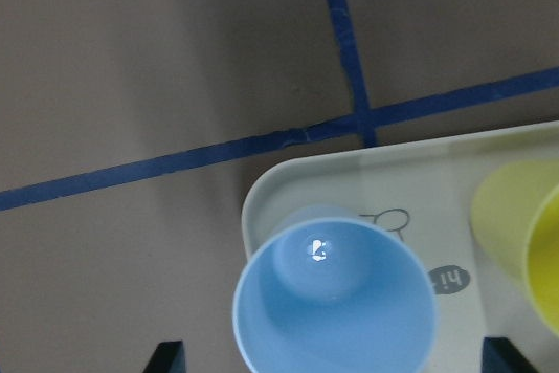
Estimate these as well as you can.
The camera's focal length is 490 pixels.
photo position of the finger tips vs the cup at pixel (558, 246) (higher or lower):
lower
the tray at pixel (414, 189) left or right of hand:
right
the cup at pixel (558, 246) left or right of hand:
right
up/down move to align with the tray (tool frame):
4.0 cm up
